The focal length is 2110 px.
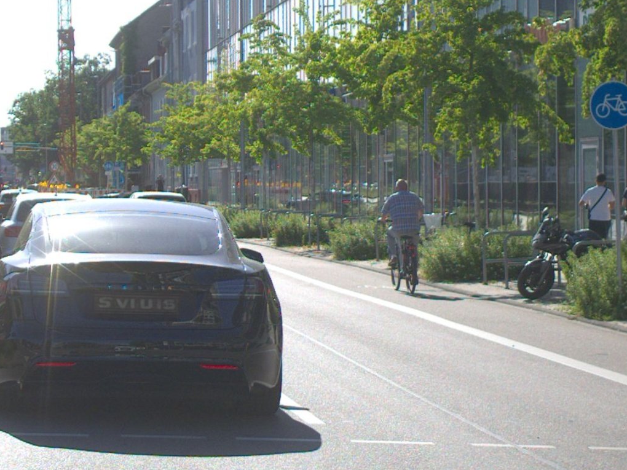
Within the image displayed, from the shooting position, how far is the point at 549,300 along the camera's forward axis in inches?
1203

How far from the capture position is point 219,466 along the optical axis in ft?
38.1

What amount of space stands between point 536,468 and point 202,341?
2.14 m

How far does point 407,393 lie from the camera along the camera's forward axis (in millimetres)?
16564

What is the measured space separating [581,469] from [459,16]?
26.2m

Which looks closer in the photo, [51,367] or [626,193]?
[51,367]

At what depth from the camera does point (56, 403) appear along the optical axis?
12.7 m

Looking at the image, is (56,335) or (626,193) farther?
(626,193)

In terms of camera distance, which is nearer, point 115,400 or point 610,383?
point 115,400

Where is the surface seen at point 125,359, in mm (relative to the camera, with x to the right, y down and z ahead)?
(-1121, 738, 12533)

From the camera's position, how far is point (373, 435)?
1342cm

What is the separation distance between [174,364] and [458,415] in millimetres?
3018

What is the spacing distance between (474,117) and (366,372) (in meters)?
19.2

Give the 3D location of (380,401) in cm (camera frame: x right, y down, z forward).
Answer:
(50, 125, 1592)

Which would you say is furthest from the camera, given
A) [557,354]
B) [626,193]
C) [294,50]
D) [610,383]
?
[294,50]

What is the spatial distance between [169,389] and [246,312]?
66cm

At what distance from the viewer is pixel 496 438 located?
13.6 metres

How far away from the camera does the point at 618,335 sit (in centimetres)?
2445

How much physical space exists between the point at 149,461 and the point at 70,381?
113 centimetres

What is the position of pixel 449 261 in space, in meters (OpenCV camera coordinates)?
(2.35, 0.45, 36.66)

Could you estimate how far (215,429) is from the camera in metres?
13.5

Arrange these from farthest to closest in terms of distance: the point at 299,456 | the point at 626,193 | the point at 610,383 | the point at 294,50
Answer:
the point at 294,50
the point at 626,193
the point at 610,383
the point at 299,456

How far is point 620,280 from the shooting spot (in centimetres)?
2666
